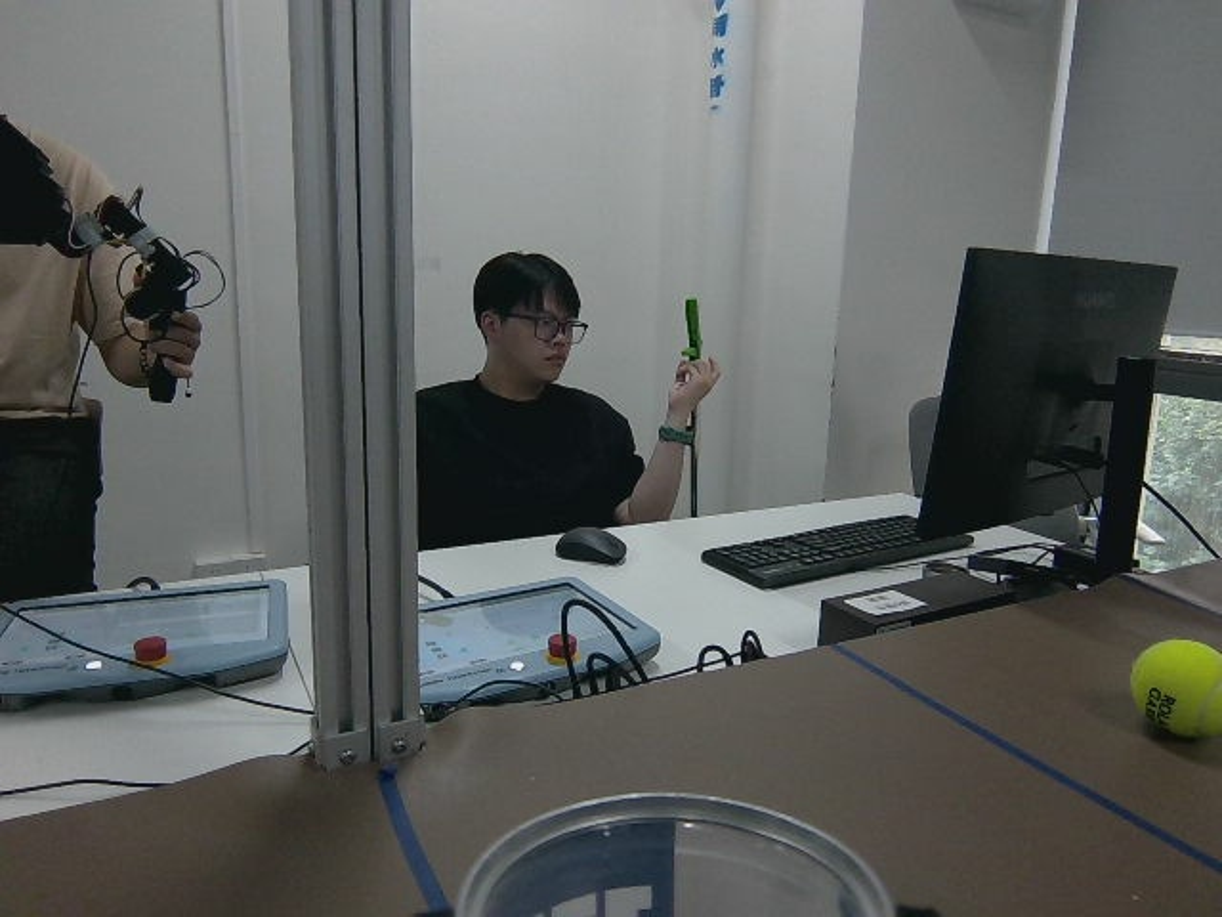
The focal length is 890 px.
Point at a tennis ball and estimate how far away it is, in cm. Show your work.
Position in the image: (1177, 673)
Edge pixels: (1176, 640), (1176, 734)
Size in pixels = 734 − 640 = 94 px
Real size ≈ 6.5 cm
Depth = focal length × real size / size in pixels = 890 × 6.5 / 94 = 61.5 cm
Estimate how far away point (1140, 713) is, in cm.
65.7
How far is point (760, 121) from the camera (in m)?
2.51
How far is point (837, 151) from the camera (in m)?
2.29
